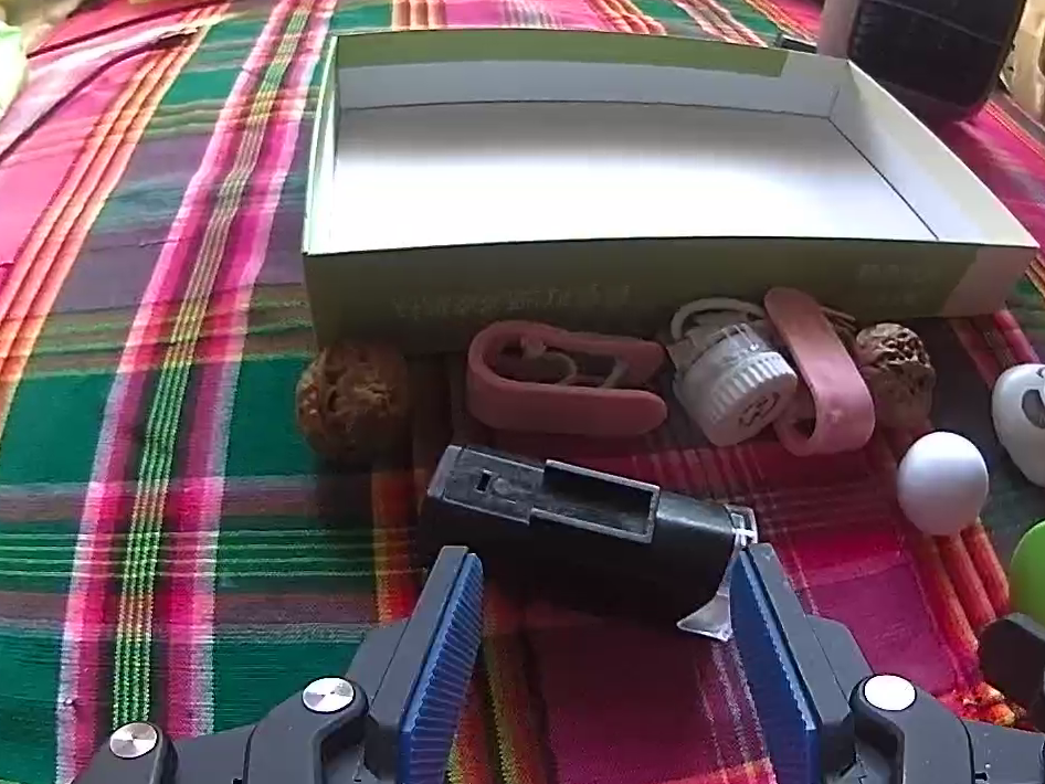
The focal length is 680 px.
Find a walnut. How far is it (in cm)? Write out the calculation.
Location: (356, 383)
Endpoints: (352, 341), (352, 462)
Apparent size = 462 - 341 = 121 px
Real size ~ 2.6 cm
Distance = focal length * real size / apparent size = 680 * 2.6 / 121 = 14.6 cm
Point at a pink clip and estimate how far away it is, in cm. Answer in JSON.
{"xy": [546, 389], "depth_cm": 15.2}
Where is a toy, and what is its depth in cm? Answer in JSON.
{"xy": [1036, 403], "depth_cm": 17.8}
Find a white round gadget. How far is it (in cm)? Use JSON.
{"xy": [945, 484], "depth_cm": 15.2}
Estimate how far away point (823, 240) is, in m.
0.176
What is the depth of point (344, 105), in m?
0.246
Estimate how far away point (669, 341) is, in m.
0.176
